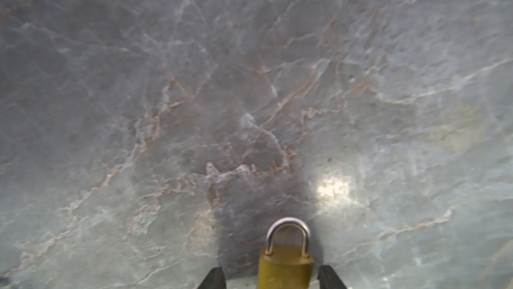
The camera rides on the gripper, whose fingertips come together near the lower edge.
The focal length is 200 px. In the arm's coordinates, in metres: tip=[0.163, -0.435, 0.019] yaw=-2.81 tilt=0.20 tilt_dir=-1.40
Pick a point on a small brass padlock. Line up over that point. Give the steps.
Small brass padlock: pixel (284, 280)
Where the gripper would land: (266, 281)
Gap right in the picture ~ 0.008 m
Gap up in the picture ~ 0.005 m
Picture right, in the arm's axes = (cos(yaw), sin(yaw)) = (cos(-2.81), sin(-2.81)) = (-0.946, -0.326)
Picture up, in the arm's axes = (-sin(yaw), cos(yaw)) = (0.326, -0.946)
Move = gap right * picture right + gap up * picture up = 0.008 * (-0.946, -0.326) + 0.005 * (0.326, -0.946) = (-0.006, -0.007) m
Target = tip + move = (0.163, -0.435) + (-0.006, -0.007) = (0.157, -0.442) m
Distance to move = sqrt((-0.006)**2 + (-0.007)**2) = 0.009 m
Lined up before the move (within 0.02 m)? 0.009 < 0.02, so yes
